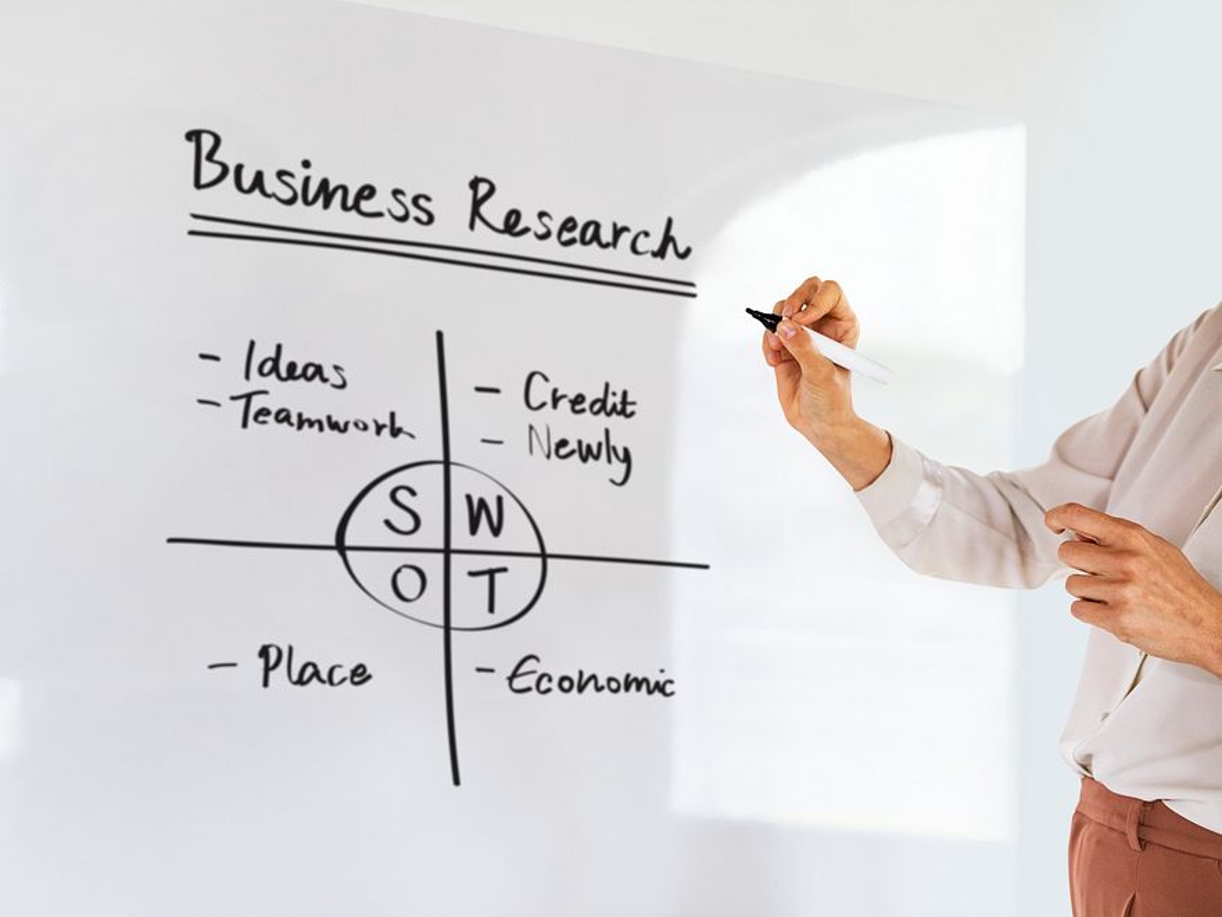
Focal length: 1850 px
[request] Need to know how long the black marker is before moving on. Answer in m.
[reply] 0.13 m
[request] Tell me how far into the scene the black marker sits, measured from the camera. Answer in m.
[reply] 1.51 m
